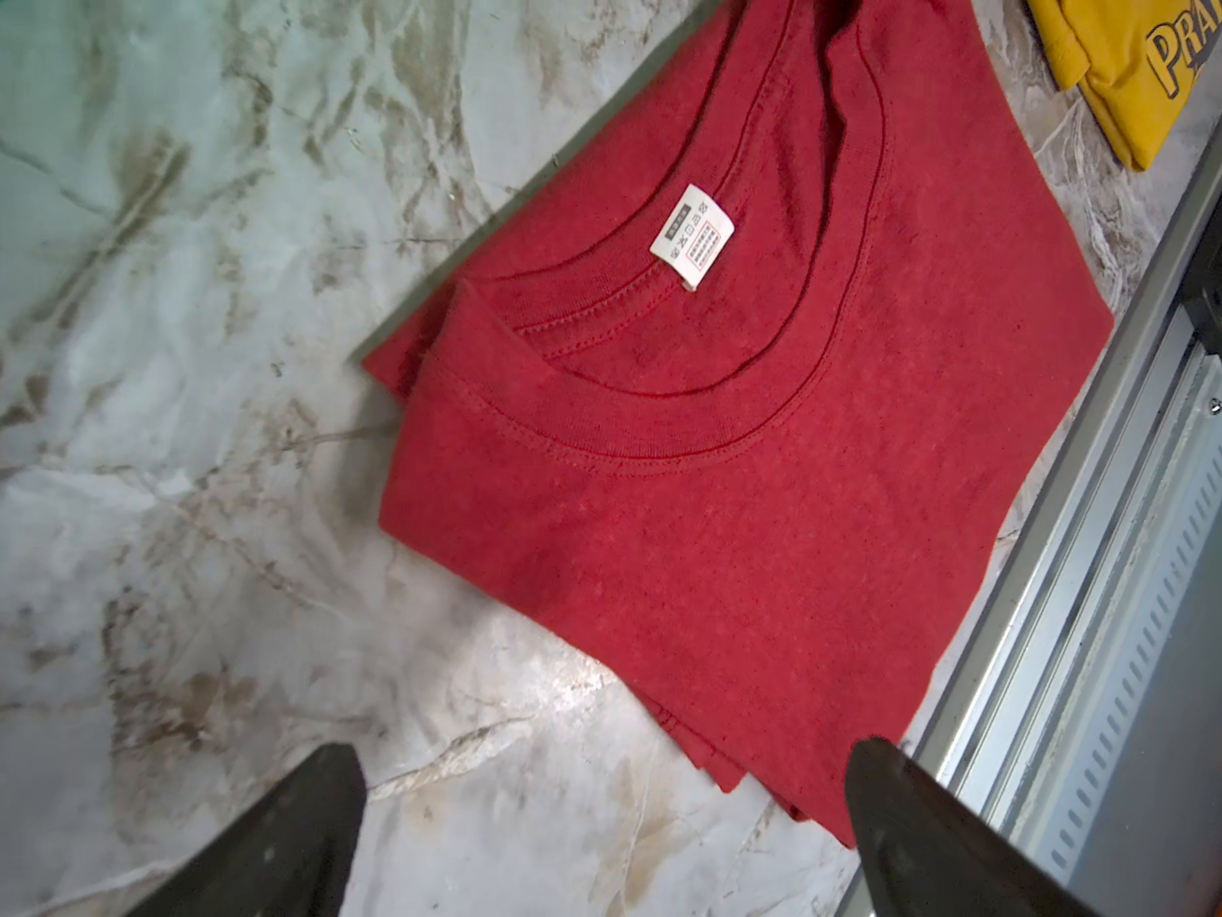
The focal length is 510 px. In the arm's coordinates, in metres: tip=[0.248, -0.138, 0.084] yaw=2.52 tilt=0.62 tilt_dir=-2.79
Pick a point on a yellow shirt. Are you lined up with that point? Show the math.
Yellow shirt: at (1129, 49)
Going straight down, the gripper lands at: (526, 648)
Offset right in the image ≈ 0.306 m
Offset up in the image ≈ 0.258 m
Image right, in the arm's axes = (cos(yaw), sin(yaw)) = (cos(2.52), sin(2.52)) = (-0.813, 0.582)
Image up, in the arm's axes = (-sin(yaw), cos(yaw)) = (-0.582, -0.813)
Move = offset right × image right + offset up × image up = 0.306 × (-0.813, 0.582) + 0.258 × (-0.582, -0.813) = (-0.399, -0.032) m
Target = tip + move = (0.248, -0.138) + (-0.399, -0.032) = (-0.151, -0.170) m
Distance to move = √((-0.399)² + (-0.032)²) = 0.400 m
Lined up (within 0.02 m)? 0.400 ≥ 0.02, so no
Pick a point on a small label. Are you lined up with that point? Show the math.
Small label: at (696, 234)
Going straight down, the gripper lands at: (526, 648)
Offset right in the image ≈ 0.050 m
Offset up in the image ≈ 0.124 m
Image right, in the arm's axes = (cos(yaw), sin(yaw)) = (cos(2.52), sin(2.52)) = (-0.813, 0.582)
Image up, in the arm's axes = (-sin(yaw), cos(yaw)) = (-0.582, -0.813)
Move = offset right × image right + offset up × image up = 0.050 × (-0.813, 0.582) + 0.124 × (-0.582, -0.813) = (-0.113, -0.072) m
Target = tip + move = (0.248, -0.138) + (-0.113, -0.072) = (0.135, -0.210) m
Distance to move = √((-0.113)² + (-0.072)²) = 0.134 m
Lined up (within 0.02 m)? 0.134 ≥ 0.02, so no
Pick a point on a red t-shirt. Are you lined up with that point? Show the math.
Red t-shirt: at (722, 475)
Going straight down, the gripper lands at: (526, 648)
Offset right in the image ≈ 0.061 m
Offset up in the image ≈ 0.051 m
Image right, in the arm's axes = (cos(yaw), sin(yaw)) = (cos(2.52), sin(2.52)) = (-0.813, 0.582)
Image up, in the arm's axes = (-sin(yaw), cos(yaw)) = (-0.582, -0.813)
Move = offset right × image right + offset up × image up = 0.061 × (-0.813, 0.582) + 0.051 × (-0.582, -0.813) = (-0.079, -0.006) m
Target = tip + move = (0.248, -0.138) + (-0.079, -0.006) = (0.169, -0.144) m
Distance to move = √((-0.079)² + (-0.006)²) = 0.079 m
Lined up (within 0.02 m)? 0.079 ≥ 0.02, so no
